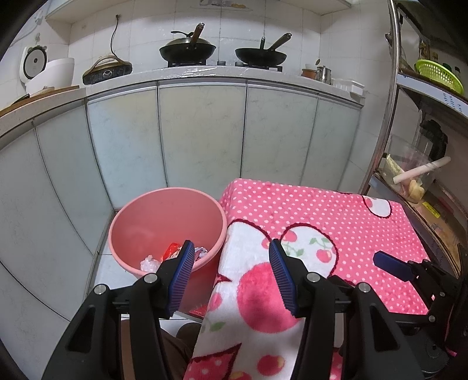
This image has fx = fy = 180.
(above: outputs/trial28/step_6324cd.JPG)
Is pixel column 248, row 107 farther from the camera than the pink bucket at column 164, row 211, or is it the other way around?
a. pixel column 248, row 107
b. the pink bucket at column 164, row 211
a.
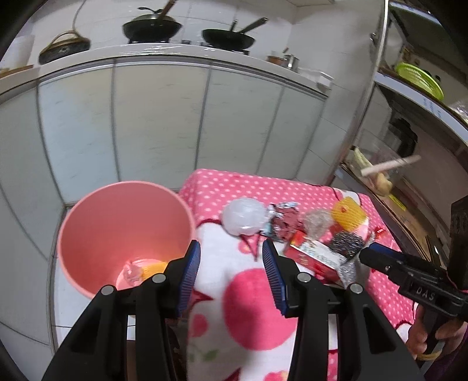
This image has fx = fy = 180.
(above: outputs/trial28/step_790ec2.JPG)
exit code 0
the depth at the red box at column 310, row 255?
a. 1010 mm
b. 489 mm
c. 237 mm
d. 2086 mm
c.
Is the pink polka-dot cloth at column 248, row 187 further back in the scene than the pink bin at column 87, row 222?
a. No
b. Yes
b.
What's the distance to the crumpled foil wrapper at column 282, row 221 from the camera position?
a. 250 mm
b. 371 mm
a.
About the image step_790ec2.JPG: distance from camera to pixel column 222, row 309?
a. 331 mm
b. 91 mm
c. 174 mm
c.
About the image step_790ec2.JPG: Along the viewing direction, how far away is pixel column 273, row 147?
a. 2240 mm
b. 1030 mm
b.
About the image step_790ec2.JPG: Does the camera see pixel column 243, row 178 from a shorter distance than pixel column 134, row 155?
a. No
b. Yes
b.
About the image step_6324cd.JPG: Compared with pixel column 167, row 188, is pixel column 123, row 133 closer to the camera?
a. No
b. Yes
a.
